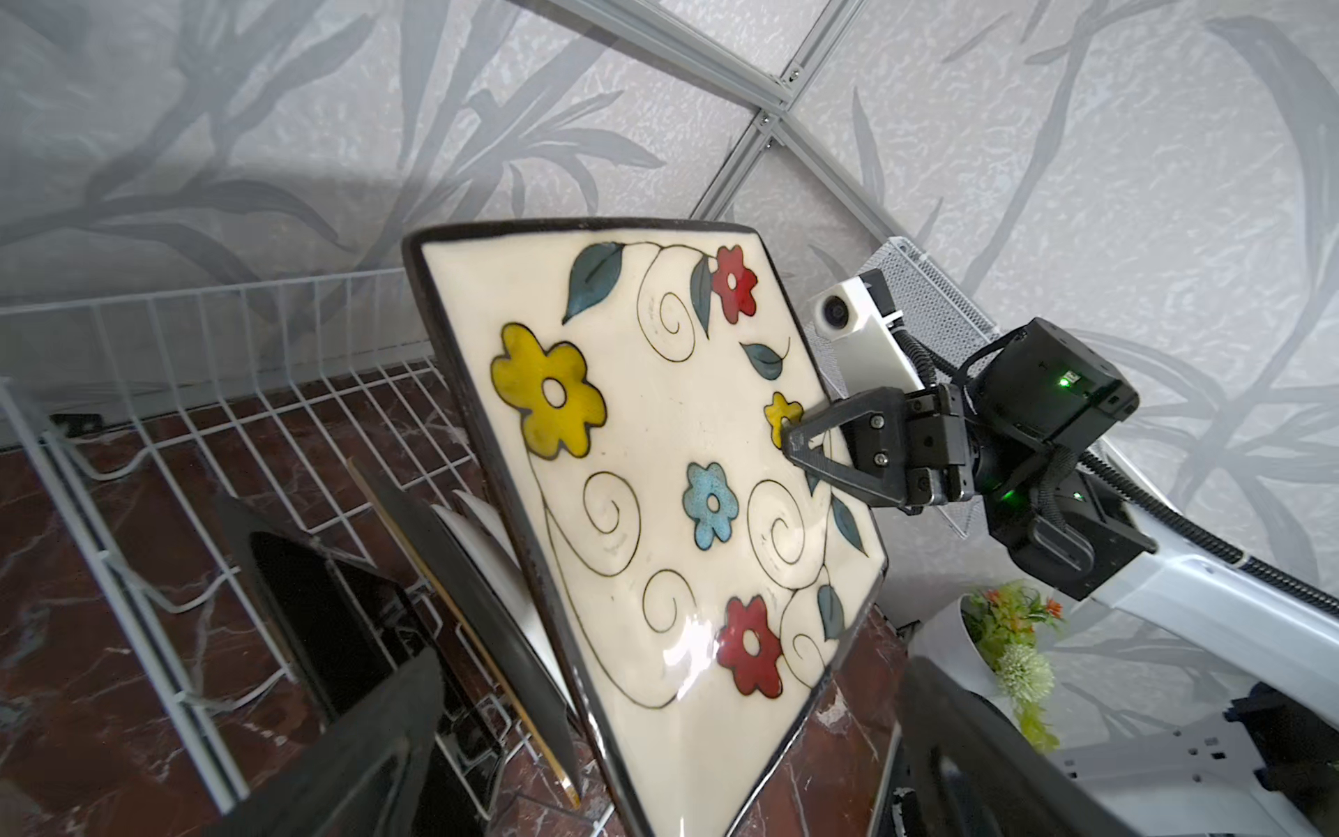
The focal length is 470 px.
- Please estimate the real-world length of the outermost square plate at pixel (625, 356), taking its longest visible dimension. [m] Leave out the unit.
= 0.215
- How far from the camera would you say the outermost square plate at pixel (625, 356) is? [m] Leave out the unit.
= 0.195
